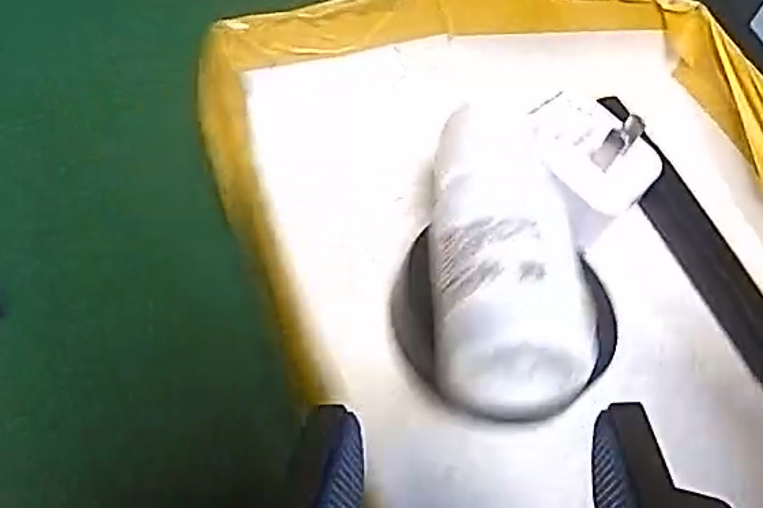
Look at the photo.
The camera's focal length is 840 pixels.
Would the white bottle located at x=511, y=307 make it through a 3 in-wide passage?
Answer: Yes.
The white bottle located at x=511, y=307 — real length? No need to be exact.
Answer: About 3 in.
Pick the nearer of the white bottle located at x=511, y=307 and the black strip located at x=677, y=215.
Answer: The white bottle.
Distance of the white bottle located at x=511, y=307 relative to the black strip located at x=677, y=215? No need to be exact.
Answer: About 5 in.
